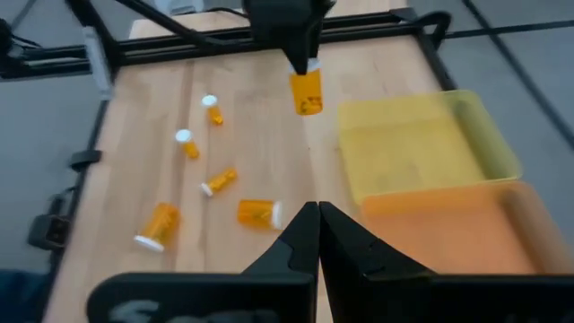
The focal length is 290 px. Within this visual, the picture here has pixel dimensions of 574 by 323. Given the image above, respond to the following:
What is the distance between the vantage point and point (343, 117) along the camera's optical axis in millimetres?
537

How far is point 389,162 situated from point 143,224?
44.1cm

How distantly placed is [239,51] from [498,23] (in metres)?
2.232

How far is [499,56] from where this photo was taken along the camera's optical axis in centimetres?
185.1

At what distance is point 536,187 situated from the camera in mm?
1360

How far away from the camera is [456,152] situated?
1.724 ft

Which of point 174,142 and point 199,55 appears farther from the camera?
point 199,55

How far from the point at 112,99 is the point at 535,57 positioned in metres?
2.360

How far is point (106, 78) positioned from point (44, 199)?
47.79 inches

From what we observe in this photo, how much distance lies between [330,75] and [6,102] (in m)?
2.239

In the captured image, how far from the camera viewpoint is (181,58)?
27.67 inches

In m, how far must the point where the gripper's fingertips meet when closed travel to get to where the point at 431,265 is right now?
0.401

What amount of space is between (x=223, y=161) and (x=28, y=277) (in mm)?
370

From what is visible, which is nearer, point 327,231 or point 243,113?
point 327,231

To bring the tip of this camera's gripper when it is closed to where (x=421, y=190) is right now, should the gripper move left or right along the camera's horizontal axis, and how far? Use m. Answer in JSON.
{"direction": "right", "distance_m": 0.185}

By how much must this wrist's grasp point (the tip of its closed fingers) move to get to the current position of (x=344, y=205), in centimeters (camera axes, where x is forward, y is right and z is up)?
(37.6, 8.4, -5.3)

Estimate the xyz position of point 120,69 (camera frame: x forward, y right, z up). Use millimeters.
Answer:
(697, -407, 227)

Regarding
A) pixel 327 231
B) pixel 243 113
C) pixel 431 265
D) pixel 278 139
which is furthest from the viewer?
pixel 243 113

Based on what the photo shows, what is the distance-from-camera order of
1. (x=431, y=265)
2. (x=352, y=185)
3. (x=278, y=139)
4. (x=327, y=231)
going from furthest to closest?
(x=278, y=139)
(x=352, y=185)
(x=431, y=265)
(x=327, y=231)

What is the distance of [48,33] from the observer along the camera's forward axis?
2239 mm

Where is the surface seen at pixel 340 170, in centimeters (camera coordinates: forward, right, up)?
(52.1, 9.4, -1.2)

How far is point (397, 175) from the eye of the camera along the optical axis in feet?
1.671

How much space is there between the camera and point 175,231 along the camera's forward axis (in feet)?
1.563

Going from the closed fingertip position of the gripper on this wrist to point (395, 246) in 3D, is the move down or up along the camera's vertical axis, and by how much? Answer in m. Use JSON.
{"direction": "down", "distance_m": 0.110}

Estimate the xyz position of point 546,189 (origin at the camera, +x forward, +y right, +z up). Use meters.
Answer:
(1.350, 1.219, -0.125)

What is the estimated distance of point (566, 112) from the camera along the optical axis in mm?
1579

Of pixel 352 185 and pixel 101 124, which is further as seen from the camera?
pixel 101 124
